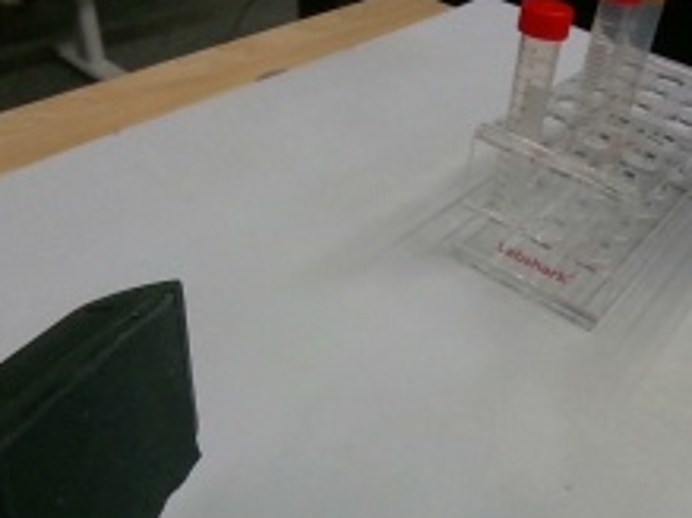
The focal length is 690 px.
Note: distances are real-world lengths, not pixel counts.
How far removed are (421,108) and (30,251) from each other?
0.253 meters

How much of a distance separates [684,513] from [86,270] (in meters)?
0.269

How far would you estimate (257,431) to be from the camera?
0.259m

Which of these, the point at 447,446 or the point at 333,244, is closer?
the point at 447,446

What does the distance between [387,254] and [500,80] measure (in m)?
0.235

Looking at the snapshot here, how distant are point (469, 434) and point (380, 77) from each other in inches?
12.36

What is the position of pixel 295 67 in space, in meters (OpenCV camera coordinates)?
(-0.033, -0.135, 0.503)

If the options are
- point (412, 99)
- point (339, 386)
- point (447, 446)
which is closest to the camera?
point (447, 446)

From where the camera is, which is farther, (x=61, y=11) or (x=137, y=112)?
(x=61, y=11)

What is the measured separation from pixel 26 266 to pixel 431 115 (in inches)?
10.12

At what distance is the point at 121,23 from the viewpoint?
2120mm

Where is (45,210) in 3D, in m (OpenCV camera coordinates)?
(-0.143, -0.023, 0.360)

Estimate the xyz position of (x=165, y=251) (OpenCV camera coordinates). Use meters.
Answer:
(-0.082, -0.003, 0.339)

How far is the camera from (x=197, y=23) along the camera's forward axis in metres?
2.158

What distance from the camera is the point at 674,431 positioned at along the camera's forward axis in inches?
10.17

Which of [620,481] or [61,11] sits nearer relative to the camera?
[620,481]

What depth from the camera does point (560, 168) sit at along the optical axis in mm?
277

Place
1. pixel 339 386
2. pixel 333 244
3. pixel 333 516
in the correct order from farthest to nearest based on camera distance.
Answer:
1. pixel 333 244
2. pixel 339 386
3. pixel 333 516

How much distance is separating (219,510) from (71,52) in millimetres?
1863

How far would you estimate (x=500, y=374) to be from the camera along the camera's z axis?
28.2 cm

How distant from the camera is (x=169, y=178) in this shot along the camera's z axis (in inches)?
15.21

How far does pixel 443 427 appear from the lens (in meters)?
0.260

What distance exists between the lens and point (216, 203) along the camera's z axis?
371 millimetres
